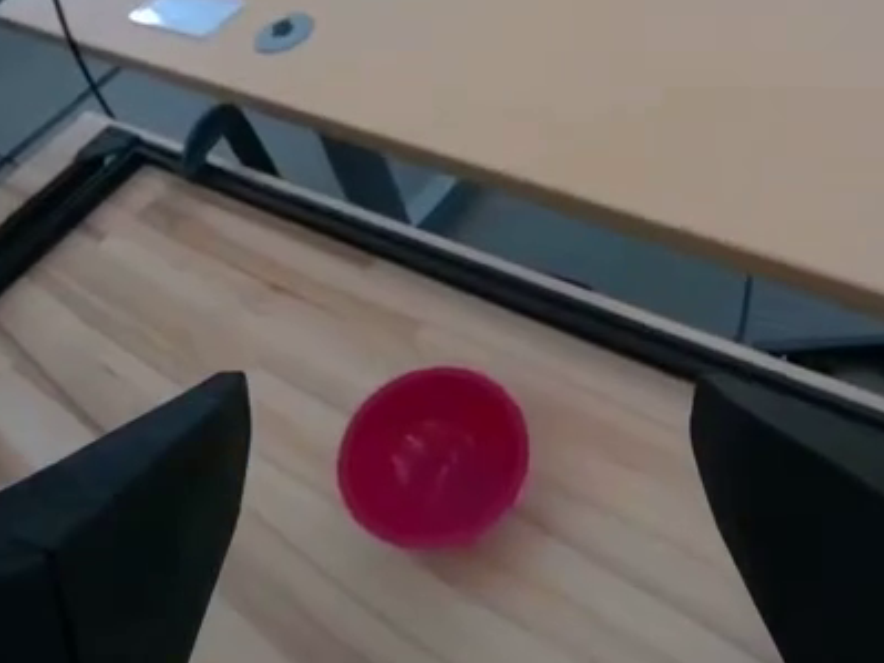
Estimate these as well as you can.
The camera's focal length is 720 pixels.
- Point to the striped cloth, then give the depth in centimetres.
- I can't spot any striped cloth.
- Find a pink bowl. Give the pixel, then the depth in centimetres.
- (433, 455), 46.6 cm
